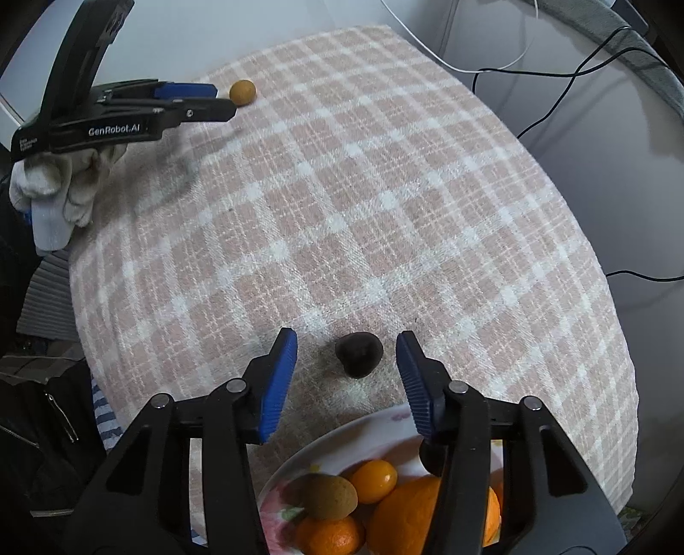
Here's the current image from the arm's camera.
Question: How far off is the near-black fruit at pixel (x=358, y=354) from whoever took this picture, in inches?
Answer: 5.1 inches

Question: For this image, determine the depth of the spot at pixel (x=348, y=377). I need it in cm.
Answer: 14.2 centimeters

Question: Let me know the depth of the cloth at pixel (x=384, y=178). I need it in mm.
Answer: 174 millimeters

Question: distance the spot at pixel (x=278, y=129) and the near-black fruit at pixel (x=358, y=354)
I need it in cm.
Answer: 17.7 centimeters

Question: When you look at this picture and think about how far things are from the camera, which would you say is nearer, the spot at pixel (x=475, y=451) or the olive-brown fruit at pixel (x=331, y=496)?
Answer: The spot at pixel (x=475, y=451)

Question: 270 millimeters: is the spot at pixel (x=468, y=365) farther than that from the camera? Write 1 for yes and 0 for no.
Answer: 0

